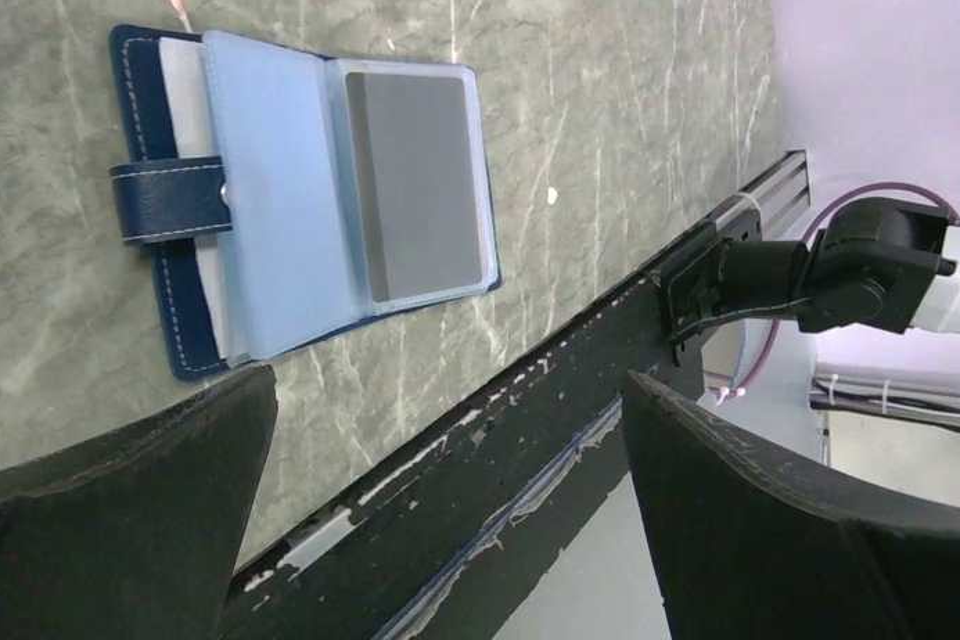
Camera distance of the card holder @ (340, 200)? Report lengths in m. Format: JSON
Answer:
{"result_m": 0.216}
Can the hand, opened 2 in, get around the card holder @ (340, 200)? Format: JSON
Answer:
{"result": false}
